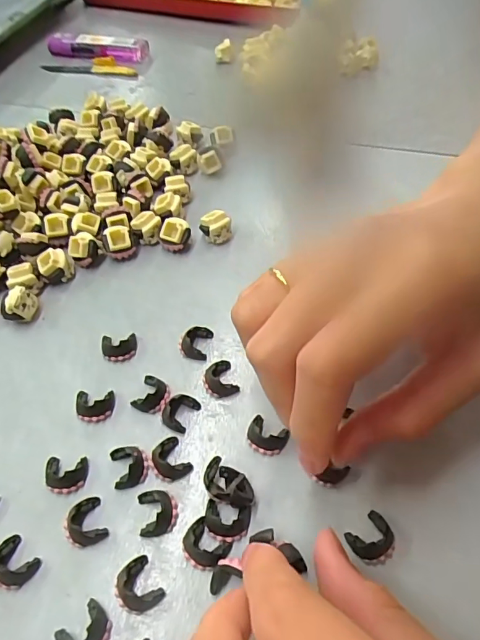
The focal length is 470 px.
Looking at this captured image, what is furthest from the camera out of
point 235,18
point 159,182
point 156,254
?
point 235,18

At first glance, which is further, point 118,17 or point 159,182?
point 118,17

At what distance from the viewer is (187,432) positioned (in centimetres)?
19.3

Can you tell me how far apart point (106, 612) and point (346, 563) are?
0.081 meters

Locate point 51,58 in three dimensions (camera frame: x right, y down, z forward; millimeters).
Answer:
(-154, -213, 380)

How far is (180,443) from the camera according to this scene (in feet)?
0.623

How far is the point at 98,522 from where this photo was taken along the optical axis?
17.3 centimetres

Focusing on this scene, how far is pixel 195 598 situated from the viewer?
0.158m

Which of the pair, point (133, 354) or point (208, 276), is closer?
point (133, 354)

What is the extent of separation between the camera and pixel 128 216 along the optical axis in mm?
250

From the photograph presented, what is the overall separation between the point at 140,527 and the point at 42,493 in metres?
0.041

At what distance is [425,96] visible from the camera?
0.333m

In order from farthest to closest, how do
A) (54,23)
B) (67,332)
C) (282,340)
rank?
(54,23)
(67,332)
(282,340)

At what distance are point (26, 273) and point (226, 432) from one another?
0.127 metres

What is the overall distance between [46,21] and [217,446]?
462 millimetres

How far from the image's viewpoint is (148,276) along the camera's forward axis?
24.3 cm

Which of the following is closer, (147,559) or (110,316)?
(147,559)

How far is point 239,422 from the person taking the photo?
19.4 cm

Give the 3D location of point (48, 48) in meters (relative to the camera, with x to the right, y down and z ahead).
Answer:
(-0.157, -0.222, 0.383)

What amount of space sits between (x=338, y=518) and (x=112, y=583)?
0.270ft

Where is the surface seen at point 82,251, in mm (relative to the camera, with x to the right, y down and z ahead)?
(-80, -35, 239)

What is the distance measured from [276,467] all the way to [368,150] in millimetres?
211

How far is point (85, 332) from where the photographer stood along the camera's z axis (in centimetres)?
22.1
